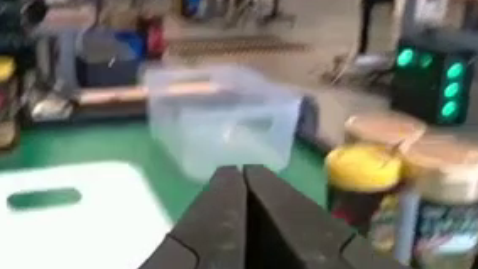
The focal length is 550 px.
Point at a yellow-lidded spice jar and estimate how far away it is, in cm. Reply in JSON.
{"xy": [360, 164], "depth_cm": 36.6}
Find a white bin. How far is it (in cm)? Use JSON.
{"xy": [222, 112], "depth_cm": 56.9}
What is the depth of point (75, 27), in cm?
208.1
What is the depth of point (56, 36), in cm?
211.5
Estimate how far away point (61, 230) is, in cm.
42.3
